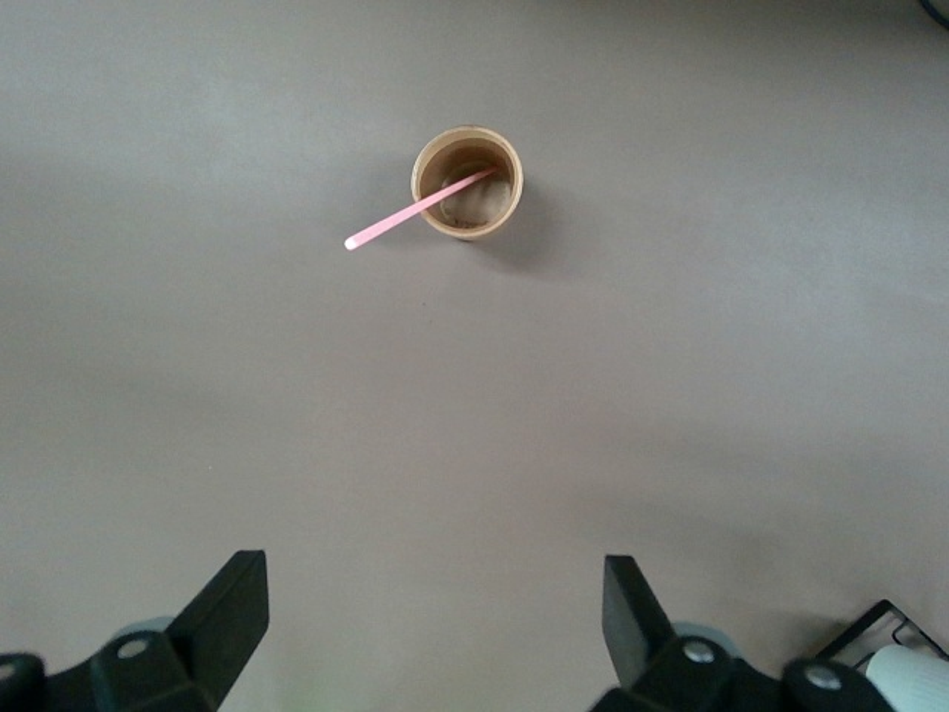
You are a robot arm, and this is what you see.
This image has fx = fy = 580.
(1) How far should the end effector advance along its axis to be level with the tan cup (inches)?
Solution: 12.3
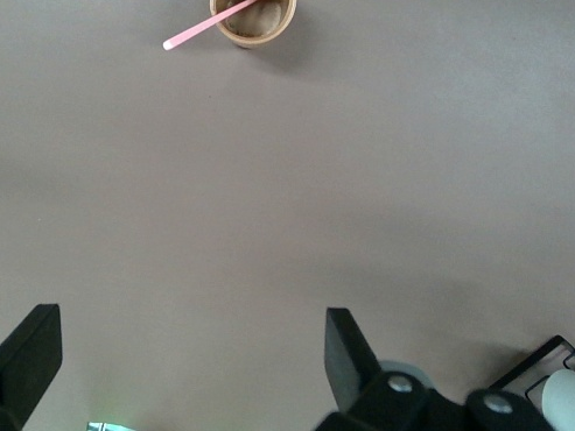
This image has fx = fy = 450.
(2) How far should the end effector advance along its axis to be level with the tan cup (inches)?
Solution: 15.7
